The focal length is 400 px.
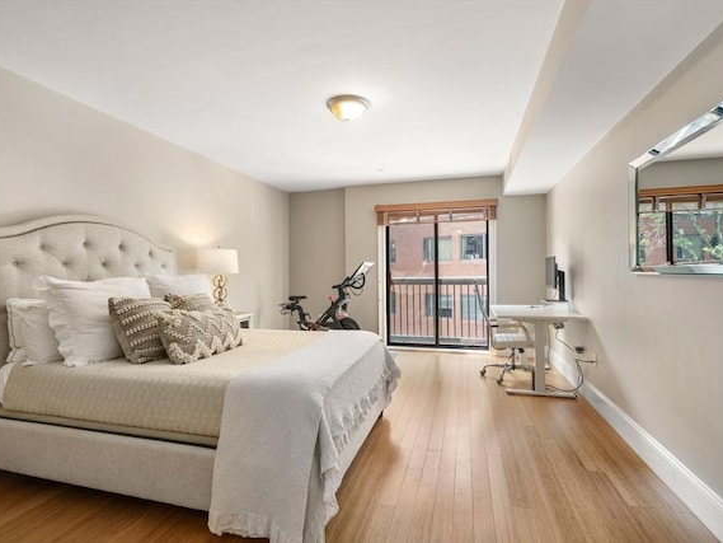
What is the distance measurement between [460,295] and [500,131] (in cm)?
273

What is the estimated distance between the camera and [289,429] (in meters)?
1.57

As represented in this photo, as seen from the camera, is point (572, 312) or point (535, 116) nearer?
point (535, 116)

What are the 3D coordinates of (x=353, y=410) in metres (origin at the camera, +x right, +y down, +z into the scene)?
(-0.04, 0.72, 2.09)

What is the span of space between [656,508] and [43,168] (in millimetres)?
3947

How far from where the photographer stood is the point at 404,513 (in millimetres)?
1852

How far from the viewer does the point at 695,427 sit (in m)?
1.90

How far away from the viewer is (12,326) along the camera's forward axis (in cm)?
220

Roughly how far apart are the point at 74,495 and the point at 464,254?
15.9ft

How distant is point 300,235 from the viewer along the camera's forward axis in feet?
19.8

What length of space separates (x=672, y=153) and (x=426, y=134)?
6.38 ft

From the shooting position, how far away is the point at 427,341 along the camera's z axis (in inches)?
229

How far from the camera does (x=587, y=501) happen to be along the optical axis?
76.5 inches

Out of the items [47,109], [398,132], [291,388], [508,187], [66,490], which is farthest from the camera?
[508,187]

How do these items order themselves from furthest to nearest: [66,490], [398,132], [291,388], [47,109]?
[398,132] → [47,109] → [66,490] → [291,388]

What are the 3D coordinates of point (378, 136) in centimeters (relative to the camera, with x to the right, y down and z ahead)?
(15, -123, 364)

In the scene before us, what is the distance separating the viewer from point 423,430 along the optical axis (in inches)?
110

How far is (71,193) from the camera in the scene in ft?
9.03

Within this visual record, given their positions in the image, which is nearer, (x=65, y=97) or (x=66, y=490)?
(x=66, y=490)

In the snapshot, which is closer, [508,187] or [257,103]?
[257,103]

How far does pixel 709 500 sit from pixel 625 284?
4.30ft

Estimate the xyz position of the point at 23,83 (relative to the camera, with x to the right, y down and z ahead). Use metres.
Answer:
(-2.11, -1.18, 2.45)

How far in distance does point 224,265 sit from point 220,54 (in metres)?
2.04
